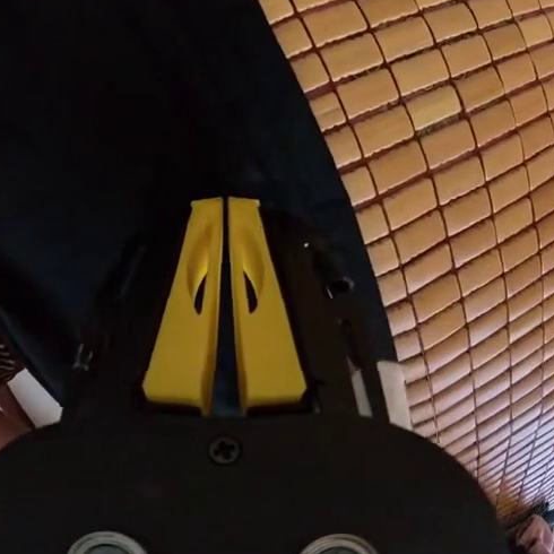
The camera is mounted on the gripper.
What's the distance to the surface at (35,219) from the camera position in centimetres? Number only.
18.8
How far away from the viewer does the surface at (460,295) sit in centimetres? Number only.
23.5
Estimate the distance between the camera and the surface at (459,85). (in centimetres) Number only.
17.6
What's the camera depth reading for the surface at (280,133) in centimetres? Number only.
17.9
